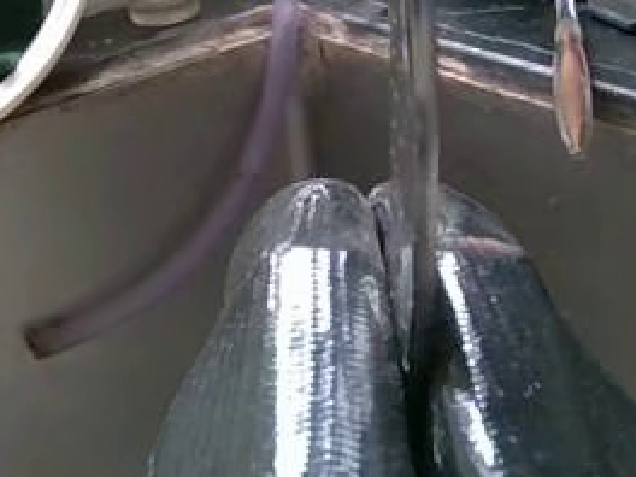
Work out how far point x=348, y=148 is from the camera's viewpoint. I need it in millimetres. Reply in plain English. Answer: Point x=348, y=148 sits about 424mm away.
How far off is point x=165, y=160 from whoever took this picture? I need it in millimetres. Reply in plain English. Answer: 417mm, roughly.
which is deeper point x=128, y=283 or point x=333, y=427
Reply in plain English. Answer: Point x=128, y=283 is further.
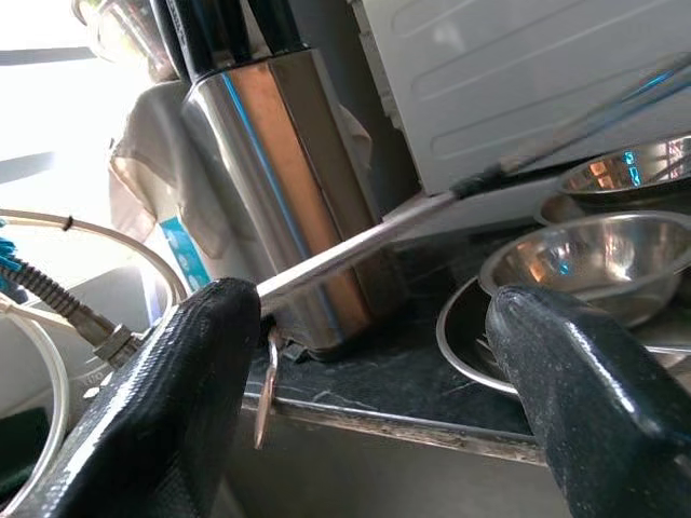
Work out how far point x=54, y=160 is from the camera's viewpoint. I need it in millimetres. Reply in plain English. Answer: Point x=54, y=160 sits about 465mm away.
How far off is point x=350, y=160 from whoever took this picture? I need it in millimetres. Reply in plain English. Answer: 375mm, roughly.
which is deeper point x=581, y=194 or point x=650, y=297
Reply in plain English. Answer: Point x=581, y=194 is further.
